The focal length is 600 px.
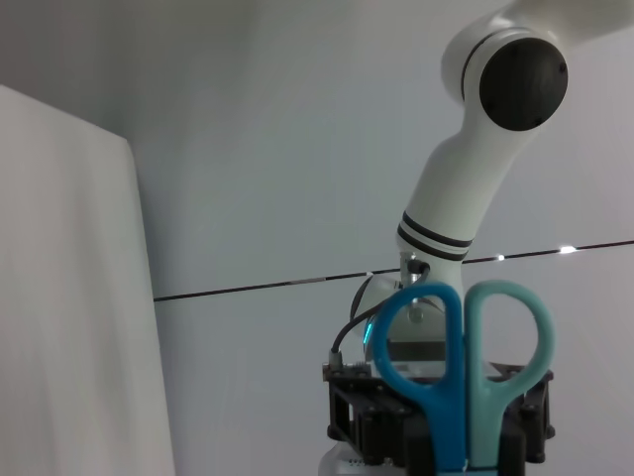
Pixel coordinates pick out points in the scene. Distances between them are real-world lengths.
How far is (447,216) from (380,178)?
35.6 cm

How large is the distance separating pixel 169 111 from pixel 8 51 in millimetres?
191

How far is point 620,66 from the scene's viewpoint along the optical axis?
72.9 centimetres

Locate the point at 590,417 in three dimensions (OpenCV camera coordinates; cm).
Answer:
(34.1, 22.8, 77.4)

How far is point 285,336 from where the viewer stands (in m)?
0.762

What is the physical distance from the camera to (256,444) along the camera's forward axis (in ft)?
2.508

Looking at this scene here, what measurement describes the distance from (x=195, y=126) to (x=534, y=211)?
16.81 inches

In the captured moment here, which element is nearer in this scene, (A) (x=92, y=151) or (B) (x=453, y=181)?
(B) (x=453, y=181)

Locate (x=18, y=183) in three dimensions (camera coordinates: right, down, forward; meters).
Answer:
(-0.199, -0.036, 0.395)

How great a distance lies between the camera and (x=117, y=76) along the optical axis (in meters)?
0.701

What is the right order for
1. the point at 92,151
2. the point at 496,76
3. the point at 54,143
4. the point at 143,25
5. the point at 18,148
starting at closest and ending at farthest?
1. the point at 496,76
2. the point at 18,148
3. the point at 54,143
4. the point at 92,151
5. the point at 143,25

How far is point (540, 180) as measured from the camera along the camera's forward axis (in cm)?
74.4

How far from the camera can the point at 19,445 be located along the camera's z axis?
356 mm

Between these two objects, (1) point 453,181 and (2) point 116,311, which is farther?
(2) point 116,311

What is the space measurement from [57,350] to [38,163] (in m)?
0.134

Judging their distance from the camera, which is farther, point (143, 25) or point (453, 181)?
point (143, 25)

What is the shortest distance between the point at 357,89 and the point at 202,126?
189mm

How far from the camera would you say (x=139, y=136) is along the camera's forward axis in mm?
715

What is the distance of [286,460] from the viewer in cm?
76.7

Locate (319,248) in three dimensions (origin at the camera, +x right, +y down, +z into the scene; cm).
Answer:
(-0.6, 1.1, 75.0)

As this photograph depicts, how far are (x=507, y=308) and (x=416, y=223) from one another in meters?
0.417

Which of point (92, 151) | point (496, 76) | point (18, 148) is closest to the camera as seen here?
point (496, 76)

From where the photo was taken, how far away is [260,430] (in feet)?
2.507
